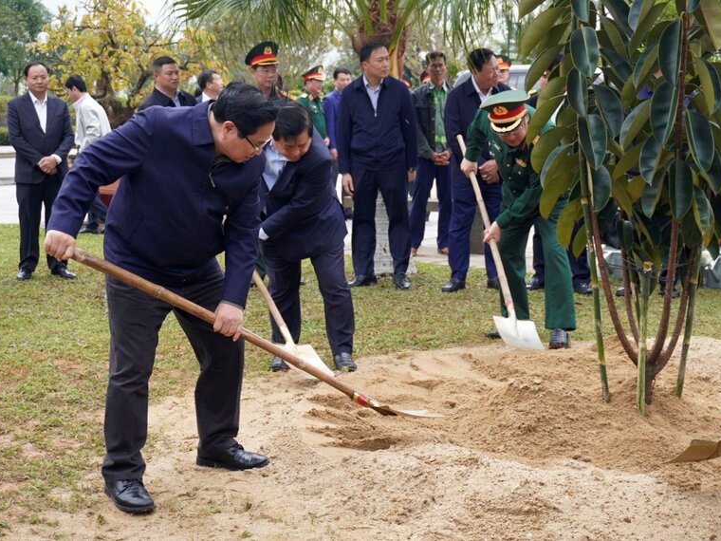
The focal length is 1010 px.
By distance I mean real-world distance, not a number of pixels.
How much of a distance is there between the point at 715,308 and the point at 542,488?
4.93m

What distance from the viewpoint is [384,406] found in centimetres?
514

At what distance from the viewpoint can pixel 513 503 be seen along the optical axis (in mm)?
4040

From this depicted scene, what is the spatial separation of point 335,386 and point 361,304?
3.78m

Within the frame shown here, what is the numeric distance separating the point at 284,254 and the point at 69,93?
664 centimetres

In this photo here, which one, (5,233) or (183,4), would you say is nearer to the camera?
(183,4)

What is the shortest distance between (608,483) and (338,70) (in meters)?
12.4

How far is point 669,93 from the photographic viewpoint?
425cm

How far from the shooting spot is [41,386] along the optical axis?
6.07m

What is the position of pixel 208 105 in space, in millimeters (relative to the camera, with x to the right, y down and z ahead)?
(-648, -700, 4308)

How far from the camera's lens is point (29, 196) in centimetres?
982

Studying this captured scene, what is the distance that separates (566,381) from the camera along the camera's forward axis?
5790 mm

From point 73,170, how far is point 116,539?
4.85 feet

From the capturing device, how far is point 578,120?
4.64 meters

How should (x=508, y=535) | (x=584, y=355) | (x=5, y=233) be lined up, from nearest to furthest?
(x=508, y=535), (x=584, y=355), (x=5, y=233)

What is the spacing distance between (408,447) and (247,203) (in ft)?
4.53

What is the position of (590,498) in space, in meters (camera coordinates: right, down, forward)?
(0.93, 0.92, 4.10)

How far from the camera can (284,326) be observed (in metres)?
6.16

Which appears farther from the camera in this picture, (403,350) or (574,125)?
(403,350)

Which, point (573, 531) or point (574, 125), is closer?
point (573, 531)

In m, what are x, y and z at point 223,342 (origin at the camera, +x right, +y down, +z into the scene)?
(-0.63, 0.33, 4.64)

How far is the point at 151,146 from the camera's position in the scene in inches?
165

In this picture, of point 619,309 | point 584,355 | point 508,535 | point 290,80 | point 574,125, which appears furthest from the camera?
point 290,80
